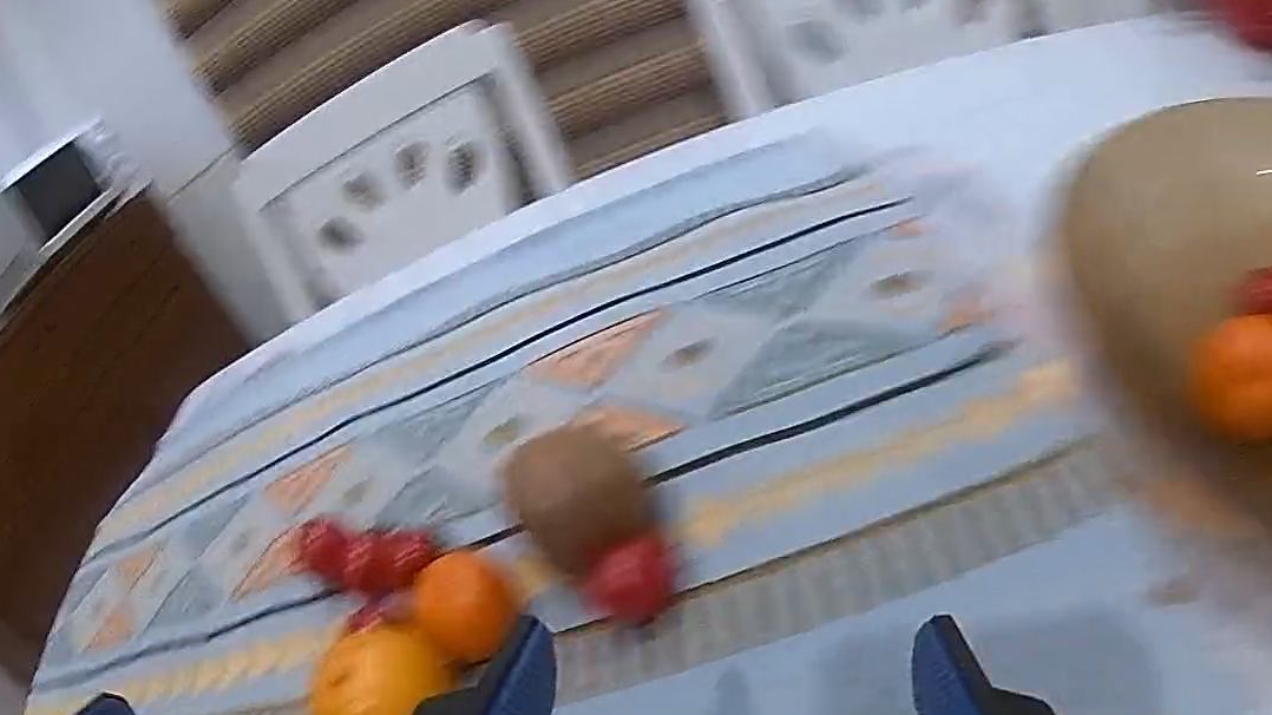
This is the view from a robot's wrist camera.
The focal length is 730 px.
1. If the tangerine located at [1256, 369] is your reference, is the red cherry tomato located at [633, 583] up or down in this image?
down
2. Is the red cherry tomato located at [633, 583] less than 0.02 m wide? Reply YES or NO.
NO
3. What horizontal direction, left or right, takes the tangerine to the red cherry tomato located at [633, 583] in this picture?
left
